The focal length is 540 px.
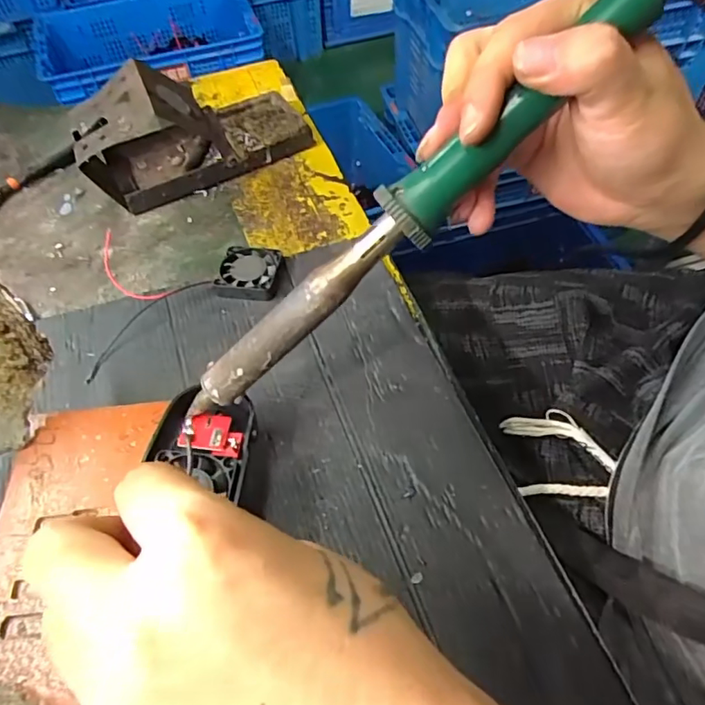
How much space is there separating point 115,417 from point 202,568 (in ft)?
0.61

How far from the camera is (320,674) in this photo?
13.1 cm

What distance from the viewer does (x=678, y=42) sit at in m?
0.96

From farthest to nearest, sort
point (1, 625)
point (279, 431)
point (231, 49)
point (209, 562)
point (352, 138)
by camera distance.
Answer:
point (231, 49), point (352, 138), point (279, 431), point (1, 625), point (209, 562)

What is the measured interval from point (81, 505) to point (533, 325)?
32.0 cm

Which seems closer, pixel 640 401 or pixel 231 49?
pixel 640 401

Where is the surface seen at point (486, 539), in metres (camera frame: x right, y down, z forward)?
(0.066, 0.092, 0.266)

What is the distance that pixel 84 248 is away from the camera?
0.41m

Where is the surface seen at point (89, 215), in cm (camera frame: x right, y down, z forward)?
(-20.7, -10.8, 42.9)

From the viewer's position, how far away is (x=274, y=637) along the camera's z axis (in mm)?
132

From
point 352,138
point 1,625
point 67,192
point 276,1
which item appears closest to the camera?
point 1,625

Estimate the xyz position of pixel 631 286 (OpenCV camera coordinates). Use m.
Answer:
(0.216, -0.051, 0.420)

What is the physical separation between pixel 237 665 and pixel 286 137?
0.40 meters

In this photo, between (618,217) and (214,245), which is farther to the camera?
(214,245)

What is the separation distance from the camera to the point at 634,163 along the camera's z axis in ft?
0.73

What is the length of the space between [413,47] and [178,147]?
0.80 metres

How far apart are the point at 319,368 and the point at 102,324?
15.0 cm

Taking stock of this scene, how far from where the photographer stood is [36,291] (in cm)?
38.7

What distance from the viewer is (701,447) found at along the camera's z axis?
318mm

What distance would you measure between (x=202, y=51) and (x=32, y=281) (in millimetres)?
1242

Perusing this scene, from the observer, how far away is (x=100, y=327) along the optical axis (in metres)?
0.36

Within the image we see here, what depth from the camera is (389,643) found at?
14.2 centimetres

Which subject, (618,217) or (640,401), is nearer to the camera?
(618,217)
